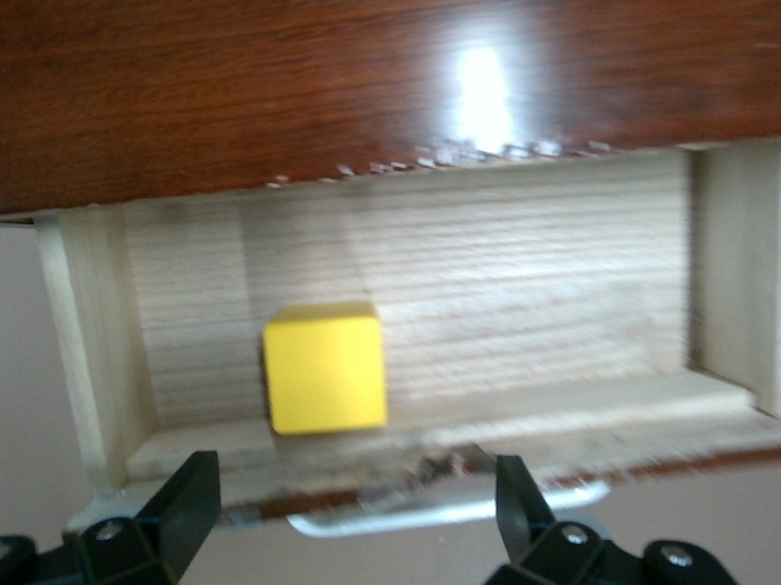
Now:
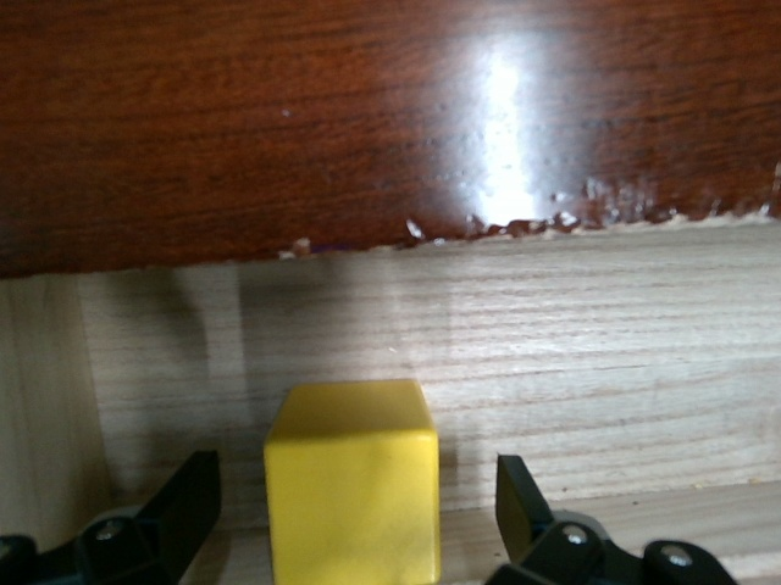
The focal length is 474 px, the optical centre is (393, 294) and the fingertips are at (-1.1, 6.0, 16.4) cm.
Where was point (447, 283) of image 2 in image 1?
[392, 229]
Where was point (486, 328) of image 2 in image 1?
[423, 261]
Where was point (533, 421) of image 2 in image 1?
[462, 330]
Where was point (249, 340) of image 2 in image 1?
[250, 275]
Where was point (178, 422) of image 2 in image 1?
[201, 336]
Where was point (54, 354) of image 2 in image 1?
[114, 282]
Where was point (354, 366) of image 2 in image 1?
[328, 292]
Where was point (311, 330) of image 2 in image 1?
[295, 266]
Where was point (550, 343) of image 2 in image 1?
[471, 271]
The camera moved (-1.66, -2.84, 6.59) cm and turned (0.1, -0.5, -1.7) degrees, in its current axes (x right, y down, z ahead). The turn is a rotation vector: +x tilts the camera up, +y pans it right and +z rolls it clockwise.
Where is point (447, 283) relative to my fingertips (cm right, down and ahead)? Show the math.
Same point in image 1: (392, 229)
Lens distortion: small
With the camera's turn undone = (392, 229) rotated by (-0.1, 0.5, 1.7) degrees = (398, 230)
Parallax in y = 230 − 283 = -53 px
Pixels from centre = 230 − 294 = -64 px
Depth = (focal length × move down − pixels from centre × move ahead) ÷ parallax = (474 × (-2.84) − (-64) × 6.59) ÷ (-53) = (-1346.16 − (-421.76)) ÷ (-53) = -924.4 ÷ (-53) = 17.4 cm
Right of the camera = (x − centre x) × depth ÷ focal length = (447 − 393) × 17.4 ÷ 474 = 2.0 cm
Down from the camera = (y − centre y) × depth ÷ focal length = (283 − 294) × 17.4 ÷ 474 = -0.4 cm
From the fingertips = (right, down, depth) − fingertips = (2.0, -0.4, 17.4) − (-1.1, 6.0, 16.4) = (3.1, -6.4, 1.0) cm
Between the fingers? no
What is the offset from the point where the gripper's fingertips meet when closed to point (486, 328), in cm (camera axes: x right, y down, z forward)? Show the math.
Same point in image 1: (423, 261)
Lens distortion: small
With the camera's turn undone = (423, 261) rotated by (-0.1, 0.5, 1.7) degrees = (428, 263)
Parallax in y = 263 − 328 = -65 px
Pixels from centre = 263 − 294 = -31 px
Depth = (focal length × move down − pixels from centre × move ahead) ÷ parallax = (474 × (-2.84) − (-31) × 6.59) ÷ (-65) = (-1346.16 − (-204.29)) ÷ (-65) = -1141.87 ÷ (-65) = 17.6 cm
Right of the camera = (x − centre x) × depth ÷ focal length = (486 − 393) × 17.6 ÷ 474 = 3.5 cm
Down from the camera = (y − centre y) × depth ÷ focal length = (328 − 294) × 17.6 ÷ 474 = 1.3 cm
From the fingertips = (right, down, depth) − fingertips = (3.5, 1.3, 17.6) − (-1.1, 6.0, 16.4) = (4.6, -4.7, 1.2) cm
Between the fingers? no
